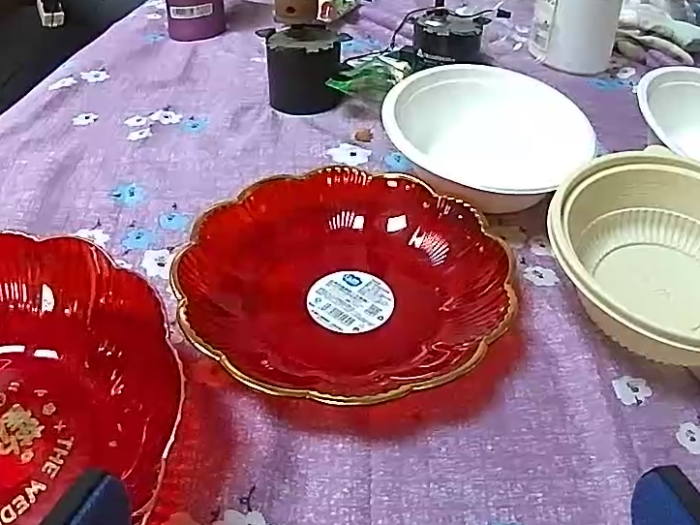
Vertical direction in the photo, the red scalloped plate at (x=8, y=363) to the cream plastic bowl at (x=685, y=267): up.
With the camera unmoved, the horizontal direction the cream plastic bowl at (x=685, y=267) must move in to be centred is left.
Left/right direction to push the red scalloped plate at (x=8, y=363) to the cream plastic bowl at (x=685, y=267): right.
